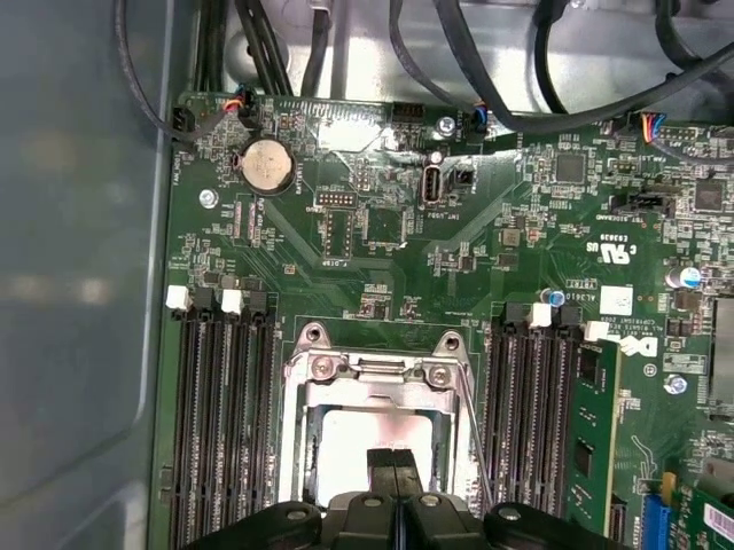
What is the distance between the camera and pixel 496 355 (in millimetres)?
182

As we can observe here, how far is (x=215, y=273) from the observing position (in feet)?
0.604

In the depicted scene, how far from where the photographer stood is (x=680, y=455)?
0.184 m

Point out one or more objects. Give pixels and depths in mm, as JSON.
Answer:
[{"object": "cpu", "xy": [365, 438], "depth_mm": 176}, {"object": "fitted memory stick", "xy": [591, 427], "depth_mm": 163}]

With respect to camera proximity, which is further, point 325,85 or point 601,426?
point 325,85

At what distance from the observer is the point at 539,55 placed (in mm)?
192

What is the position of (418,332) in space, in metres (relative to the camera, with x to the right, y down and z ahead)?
(0.022, 0.022, 0.184)

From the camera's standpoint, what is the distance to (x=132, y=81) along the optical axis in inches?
5.84

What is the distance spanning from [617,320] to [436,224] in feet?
0.276

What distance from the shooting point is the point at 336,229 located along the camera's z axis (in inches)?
7.27

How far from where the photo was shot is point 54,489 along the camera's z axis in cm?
13.0

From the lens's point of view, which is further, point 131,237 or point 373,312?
point 373,312

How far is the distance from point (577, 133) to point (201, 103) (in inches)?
6.08

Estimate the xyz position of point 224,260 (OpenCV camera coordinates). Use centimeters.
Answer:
(-5.7, -0.8, 18.5)

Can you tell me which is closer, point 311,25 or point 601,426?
point 601,426

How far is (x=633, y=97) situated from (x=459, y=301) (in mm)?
104

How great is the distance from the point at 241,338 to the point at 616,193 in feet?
0.536

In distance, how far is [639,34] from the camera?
0.199 meters
